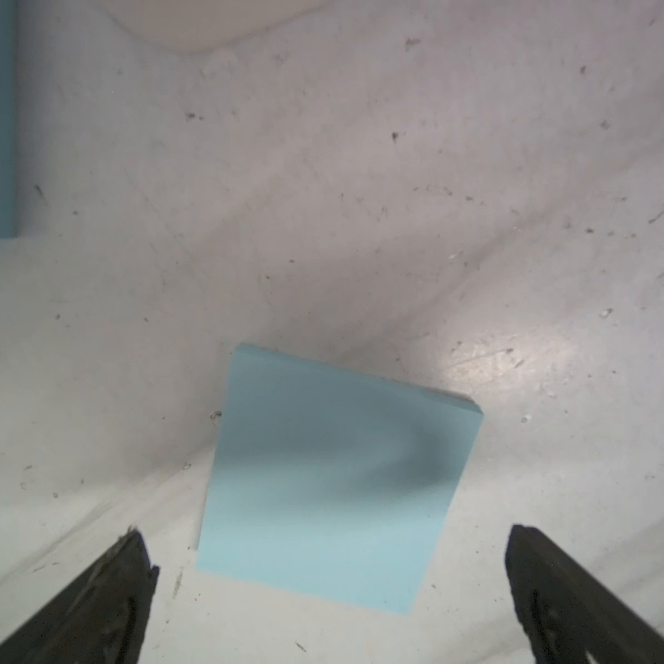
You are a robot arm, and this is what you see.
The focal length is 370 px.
In the plane perpendicular to the gripper's axis, the tool must move to align with the blue sticky note located at (341, 455) by 0.007 m right and 0.003 m up.
Only counting the approach direction, the blue sticky note located at (341, 455) is forward of the fingertip plane by 0.026 m.
